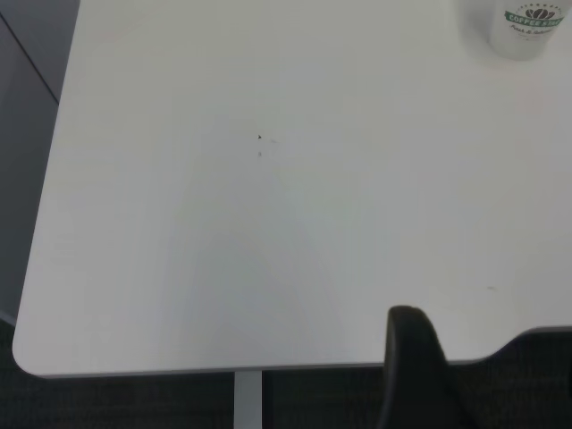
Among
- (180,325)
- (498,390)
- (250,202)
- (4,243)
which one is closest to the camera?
(180,325)

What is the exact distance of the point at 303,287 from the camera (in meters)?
0.50

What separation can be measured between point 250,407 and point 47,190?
2.799 feet

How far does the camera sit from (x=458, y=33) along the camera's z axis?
2.021 ft

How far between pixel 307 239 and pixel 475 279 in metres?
0.16

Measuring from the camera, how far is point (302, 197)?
1.768 feet

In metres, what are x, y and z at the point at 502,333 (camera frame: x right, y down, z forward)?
(0.179, 0.096, 0.470)

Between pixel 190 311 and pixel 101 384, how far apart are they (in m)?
0.96

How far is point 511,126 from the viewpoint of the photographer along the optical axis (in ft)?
1.84

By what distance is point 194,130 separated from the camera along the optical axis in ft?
1.91

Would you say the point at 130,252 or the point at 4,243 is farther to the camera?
the point at 4,243

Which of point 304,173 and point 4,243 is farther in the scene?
point 4,243

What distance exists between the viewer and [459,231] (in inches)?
20.20

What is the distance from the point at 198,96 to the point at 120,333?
26.7cm

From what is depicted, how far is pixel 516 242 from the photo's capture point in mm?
506

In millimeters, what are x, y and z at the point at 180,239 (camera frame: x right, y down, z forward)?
(-108, 18, 527)

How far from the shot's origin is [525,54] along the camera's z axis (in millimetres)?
591

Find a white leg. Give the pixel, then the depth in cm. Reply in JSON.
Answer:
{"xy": [248, 399], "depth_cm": 126.8}
